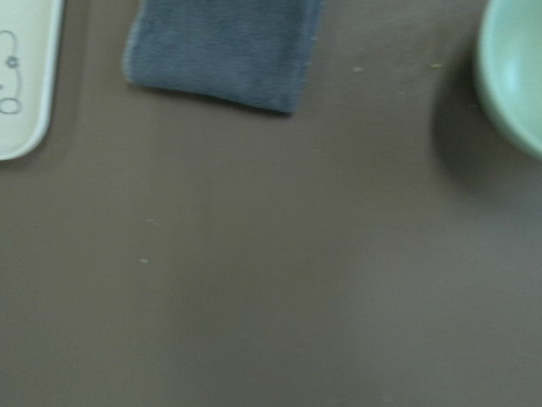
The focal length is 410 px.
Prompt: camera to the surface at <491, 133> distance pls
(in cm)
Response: around 26.0 cm

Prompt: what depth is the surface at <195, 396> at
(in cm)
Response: around 28.5 cm

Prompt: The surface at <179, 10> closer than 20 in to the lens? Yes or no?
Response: yes

